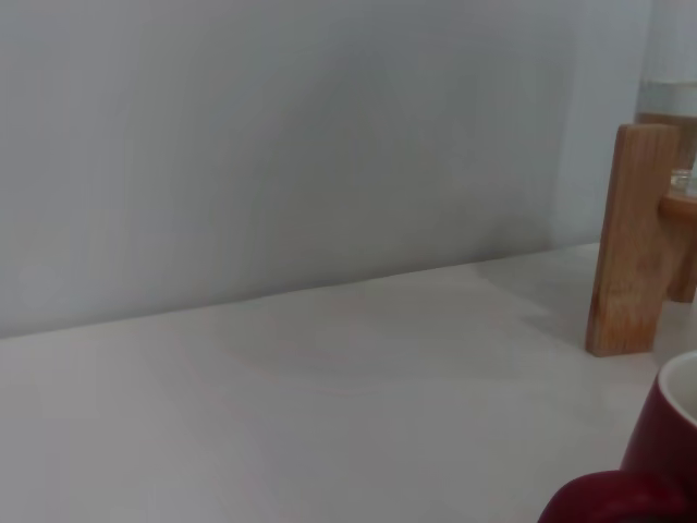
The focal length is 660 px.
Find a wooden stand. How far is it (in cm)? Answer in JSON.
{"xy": [647, 258], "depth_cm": 39.8}
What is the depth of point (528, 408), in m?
0.352
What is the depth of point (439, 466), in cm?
29.9
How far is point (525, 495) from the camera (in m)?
0.283
